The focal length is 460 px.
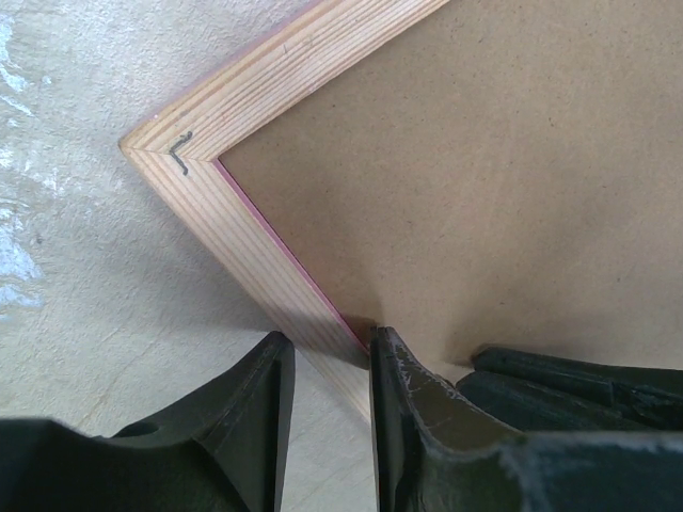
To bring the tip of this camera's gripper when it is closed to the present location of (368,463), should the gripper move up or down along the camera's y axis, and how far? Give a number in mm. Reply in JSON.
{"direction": "down", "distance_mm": 64}

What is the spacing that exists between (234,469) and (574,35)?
0.455 feet

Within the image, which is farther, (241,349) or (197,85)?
(241,349)

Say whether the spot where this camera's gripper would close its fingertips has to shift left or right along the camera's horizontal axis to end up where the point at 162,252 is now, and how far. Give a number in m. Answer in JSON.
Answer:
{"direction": "left", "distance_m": 0.050}

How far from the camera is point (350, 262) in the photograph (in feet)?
0.463

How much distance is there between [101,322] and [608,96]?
170 millimetres

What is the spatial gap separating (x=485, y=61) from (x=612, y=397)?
0.101m

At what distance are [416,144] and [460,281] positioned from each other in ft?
0.164

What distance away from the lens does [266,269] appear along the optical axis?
0.133 metres

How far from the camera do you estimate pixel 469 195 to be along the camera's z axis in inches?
5.52

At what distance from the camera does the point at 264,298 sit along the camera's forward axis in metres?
0.136

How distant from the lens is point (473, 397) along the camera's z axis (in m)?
0.158

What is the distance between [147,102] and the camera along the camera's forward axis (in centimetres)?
11.9

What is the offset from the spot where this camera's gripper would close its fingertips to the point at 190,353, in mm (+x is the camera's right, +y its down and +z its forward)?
(-48, 6, 5)

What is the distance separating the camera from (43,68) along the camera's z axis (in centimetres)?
11.1

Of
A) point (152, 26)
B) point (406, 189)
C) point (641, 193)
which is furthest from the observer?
point (641, 193)

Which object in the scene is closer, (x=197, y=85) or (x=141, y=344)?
(x=197, y=85)

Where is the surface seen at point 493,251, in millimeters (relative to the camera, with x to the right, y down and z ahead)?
(51, -2, 151)

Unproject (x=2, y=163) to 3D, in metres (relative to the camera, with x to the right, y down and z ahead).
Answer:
(-0.085, -0.023, 0.117)

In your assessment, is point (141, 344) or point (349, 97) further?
point (141, 344)

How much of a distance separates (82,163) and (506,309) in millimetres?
141

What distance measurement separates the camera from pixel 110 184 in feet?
0.411

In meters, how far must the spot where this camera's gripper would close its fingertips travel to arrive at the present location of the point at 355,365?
0.016

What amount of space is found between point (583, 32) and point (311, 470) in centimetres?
18.5

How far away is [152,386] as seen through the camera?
155 millimetres

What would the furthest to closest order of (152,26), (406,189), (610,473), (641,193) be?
(641,193), (406,189), (152,26), (610,473)

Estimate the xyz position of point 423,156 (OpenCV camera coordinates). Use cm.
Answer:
(2.4, -2.9, 13.2)
